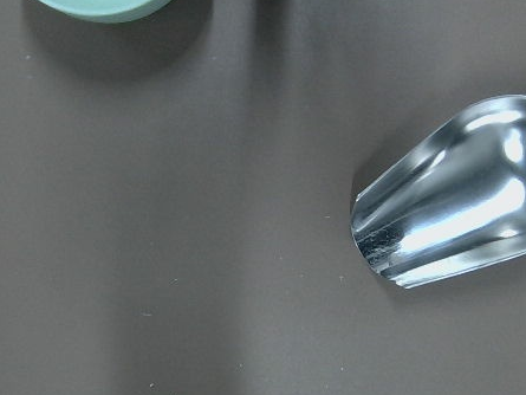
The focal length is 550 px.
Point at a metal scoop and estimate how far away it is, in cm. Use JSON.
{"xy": [495, 185], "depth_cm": 34.6}
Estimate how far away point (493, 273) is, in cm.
37.1
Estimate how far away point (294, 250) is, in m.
0.377
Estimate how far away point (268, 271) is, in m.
0.378
